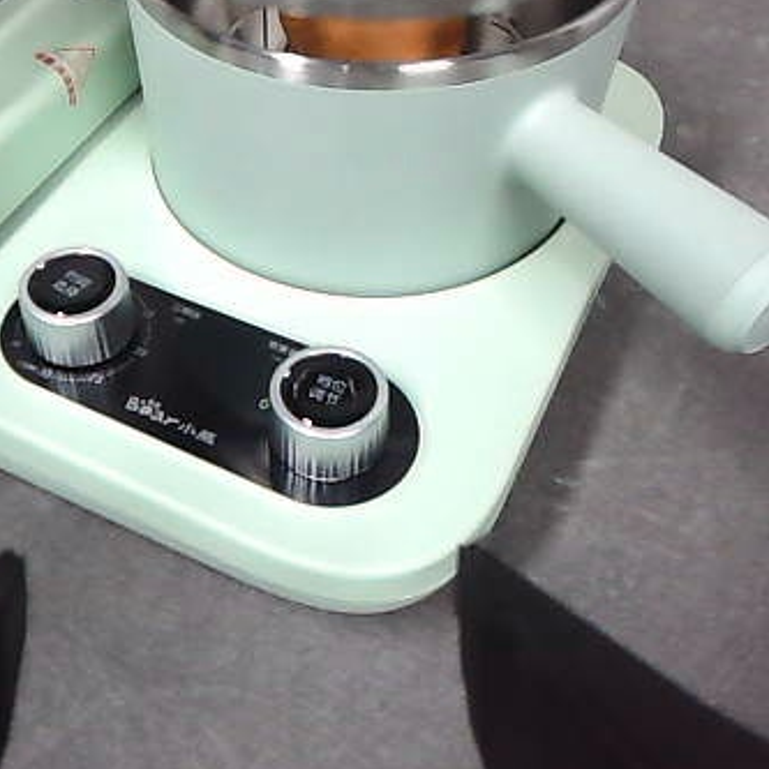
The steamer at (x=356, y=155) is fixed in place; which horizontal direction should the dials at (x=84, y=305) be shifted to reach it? right
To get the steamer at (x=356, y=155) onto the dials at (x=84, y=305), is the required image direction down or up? down
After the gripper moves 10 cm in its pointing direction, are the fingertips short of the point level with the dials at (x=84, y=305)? yep
